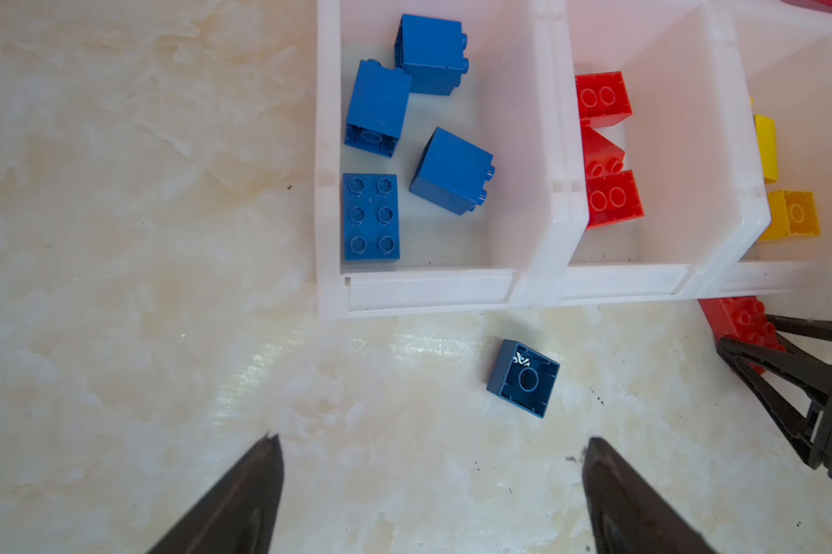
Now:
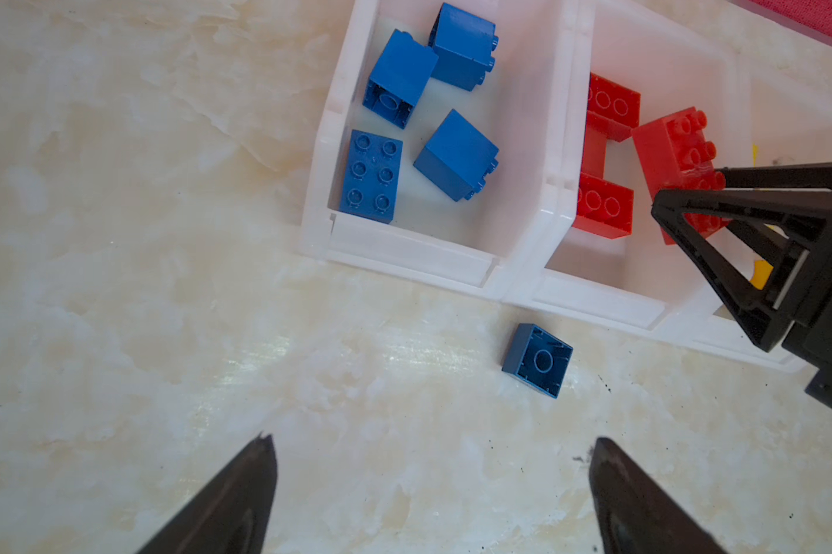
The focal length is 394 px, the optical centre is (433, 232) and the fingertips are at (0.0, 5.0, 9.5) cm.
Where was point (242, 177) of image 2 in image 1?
[209, 203]
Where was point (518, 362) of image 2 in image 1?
[501, 383]
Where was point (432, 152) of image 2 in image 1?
[428, 179]
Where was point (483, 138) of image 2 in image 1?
[475, 149]
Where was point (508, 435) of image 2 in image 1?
[495, 455]
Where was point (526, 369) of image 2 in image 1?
[511, 389]
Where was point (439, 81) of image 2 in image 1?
[416, 94]
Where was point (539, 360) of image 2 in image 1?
[524, 379]
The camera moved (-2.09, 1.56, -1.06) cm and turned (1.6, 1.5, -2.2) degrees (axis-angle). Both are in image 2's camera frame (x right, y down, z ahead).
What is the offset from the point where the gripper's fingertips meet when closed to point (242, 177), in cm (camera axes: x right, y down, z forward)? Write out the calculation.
In image 1: (209, 203)
Lens distortion: small
Without the rotation = (209, 203) rotated by (-1.6, -1.5, 2.2) degrees = (197, 205)
Parallax in x = 197 - 242 = -45 px
Pixels from centre = 197 - 433 = -236 px
Depth = (focal length * move right - pixels from centre * move ahead) / parallax = (394 * (-2.09) - (-236) * (-1.06)) / (-45) = (-823.46 - 250.16) / (-45) = -1073.62 / (-45) = 23.9 cm
Right of the camera: about -11.5 cm
Down from the camera: about -3.1 cm
Offset = (right, down, depth) - fingertips = (-11.5, -3.1, 23.9) - (0.0, 5.0, 9.5) = (-11.5, -8.1, 14.4) cm
Is that point where the fingertips would close? no
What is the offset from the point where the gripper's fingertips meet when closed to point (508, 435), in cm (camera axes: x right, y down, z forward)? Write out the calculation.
In image 1: (495, 455)
Lens distortion: small
Without the rotation = (495, 455) rotated by (-1.6, -1.5, 2.2) degrees = (476, 471)
Parallax in y = 471 - 435 = 36 px
Pixels from centre = 471 - 232 = 239 px
Depth = (focal length * move down - pixels from centre * move ahead) / parallax = (394 * 1.56 - 239 * (-1.06)) / 36 = (614.64 - (-253.34)) / 36 = 867.98 / 36 = 24.1 cm
Right of the camera: about 4.6 cm
Down from the camera: about 11.6 cm
Offset = (right, down, depth) - fingertips = (4.6, 11.6, 24.1) - (0.0, 5.0, 9.5) = (4.6, 6.6, 14.6) cm
Is that point where the fingertips would close? no
